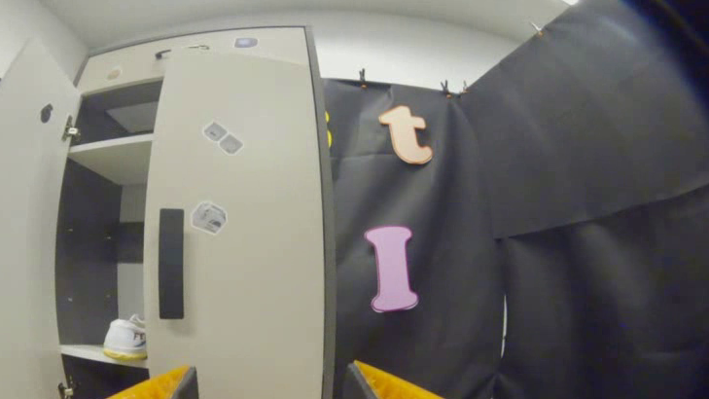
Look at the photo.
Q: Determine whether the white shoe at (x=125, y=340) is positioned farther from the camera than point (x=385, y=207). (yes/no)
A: No
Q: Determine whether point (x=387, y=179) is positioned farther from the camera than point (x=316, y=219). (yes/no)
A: Yes
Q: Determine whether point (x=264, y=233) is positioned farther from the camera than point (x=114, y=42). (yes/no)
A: No
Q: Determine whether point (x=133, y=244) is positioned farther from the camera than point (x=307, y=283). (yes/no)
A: Yes
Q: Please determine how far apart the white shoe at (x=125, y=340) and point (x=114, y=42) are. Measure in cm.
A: 213.9 cm
